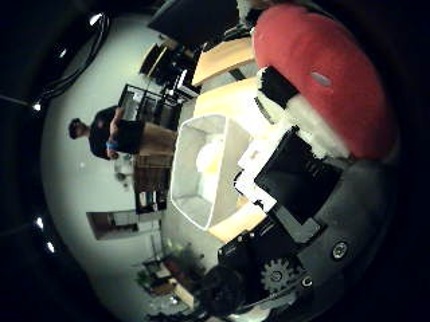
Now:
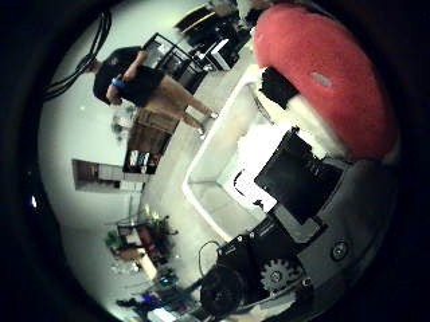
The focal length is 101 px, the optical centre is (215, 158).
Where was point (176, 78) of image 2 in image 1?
[157, 120]
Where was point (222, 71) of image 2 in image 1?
[193, 99]
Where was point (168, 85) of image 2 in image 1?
[152, 130]
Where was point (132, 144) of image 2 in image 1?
[138, 187]
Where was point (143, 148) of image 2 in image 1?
[148, 188]
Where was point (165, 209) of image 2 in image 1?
[186, 238]
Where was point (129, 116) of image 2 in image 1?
[128, 163]
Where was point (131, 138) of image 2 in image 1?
[135, 182]
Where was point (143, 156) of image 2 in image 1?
[151, 195]
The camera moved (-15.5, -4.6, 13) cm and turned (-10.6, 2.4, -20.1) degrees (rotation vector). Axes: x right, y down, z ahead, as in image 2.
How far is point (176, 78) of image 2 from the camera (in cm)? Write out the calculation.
Match in image 1: (157, 120)
Lens distortion: too large to triangulate
Depth by eye ≈ 163.3 cm
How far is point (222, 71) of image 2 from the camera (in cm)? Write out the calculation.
Match in image 1: (193, 99)
Lens distortion: too large to triangulate
Depth by eye ≈ 156.8 cm
